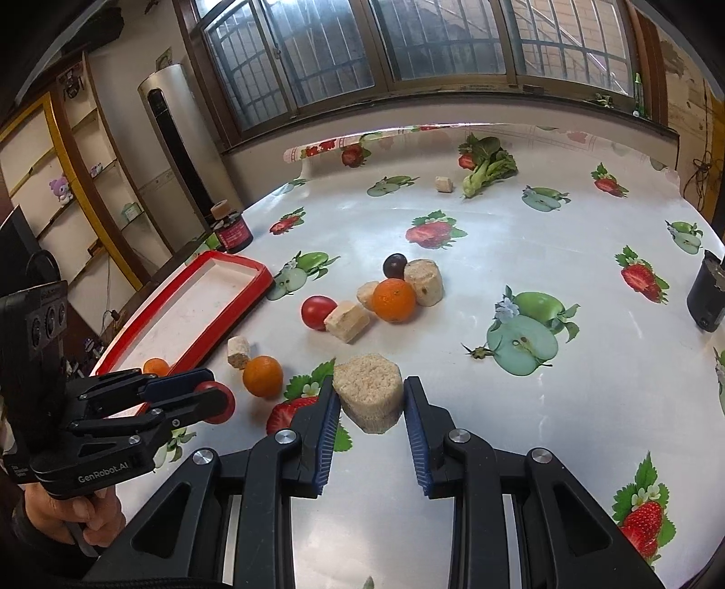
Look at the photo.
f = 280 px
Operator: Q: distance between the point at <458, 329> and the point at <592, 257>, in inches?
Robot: approx. 7.5 inches
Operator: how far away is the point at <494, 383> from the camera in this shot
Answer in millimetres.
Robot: approx. 181 millimetres
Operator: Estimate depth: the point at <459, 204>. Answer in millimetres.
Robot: approx. 363 millimetres
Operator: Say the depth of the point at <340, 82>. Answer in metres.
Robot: approx. 1.217 metres
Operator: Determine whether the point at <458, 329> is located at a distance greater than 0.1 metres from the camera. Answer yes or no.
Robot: yes
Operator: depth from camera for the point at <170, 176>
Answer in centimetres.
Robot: approx. 159.7 centimetres
